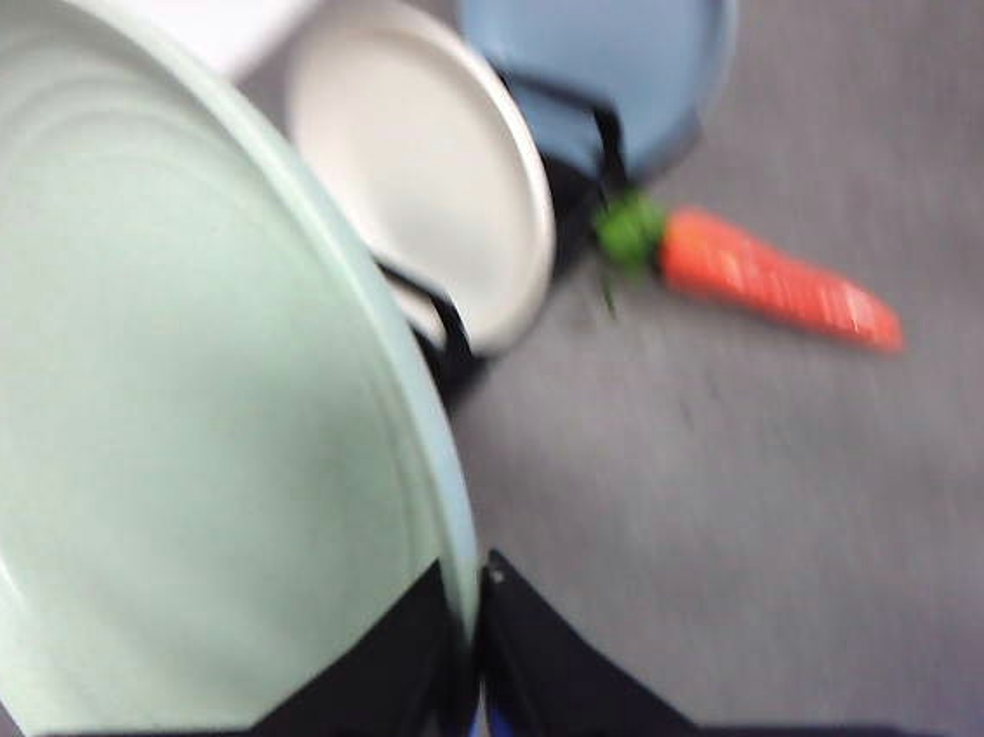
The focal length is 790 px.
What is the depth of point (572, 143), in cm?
52.0
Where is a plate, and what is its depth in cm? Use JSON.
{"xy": [181, 459], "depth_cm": 17.6}
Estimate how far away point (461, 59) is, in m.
0.375
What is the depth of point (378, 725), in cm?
7.9
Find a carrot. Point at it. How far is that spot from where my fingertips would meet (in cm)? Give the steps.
Where the fingertips would meet: pixel (469, 577), depth ≈ 13.3 cm
Carrot: pixel (706, 259), depth ≈ 45.3 cm
Ahead = object depth - fingertip depth = 45.3 - 13.3 = 32.0 cm
Right of the fingertips ≈ 13.6 cm
Down from the fingertips ≈ -11.8 cm
Total distance = √(ahead² + right² + down²) = √(32.0² + 13.6² + (-11.8)²) = 36.7 cm
